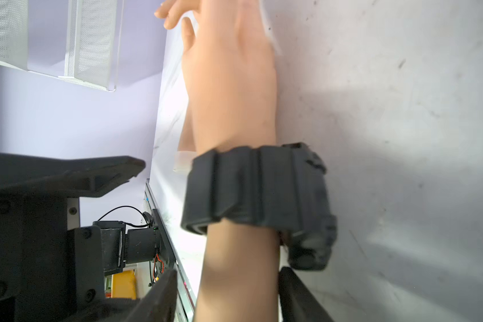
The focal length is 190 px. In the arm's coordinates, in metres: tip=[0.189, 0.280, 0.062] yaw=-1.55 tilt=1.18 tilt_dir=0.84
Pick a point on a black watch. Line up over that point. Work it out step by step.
Black watch: at (258, 190)
Going straight down, the gripper lands at: (226, 279)
Error right in the picture: about 0.028 m
Error up in the picture: about 0.037 m
Picture right, in the arm's axes = (cos(yaw), sin(yaw)) = (cos(-1.55), sin(-1.55)) = (0.021, -1.000)
Picture up, in the arm's axes = (-sin(yaw), cos(yaw)) = (1.000, 0.021)
Move = error right * picture right + error up * picture up = 0.028 * (0.021, -1.000) + 0.037 * (1.000, 0.021) = (0.038, -0.027) m
New position = tip + move = (0.189, 0.280) + (0.038, -0.027) = (0.227, 0.253) m
Distance to move = sqrt(0.038^2 + (-0.027)^2) = 0.047 m
Already lined up (within 0.02 m)? 0.047 >= 0.02, so no
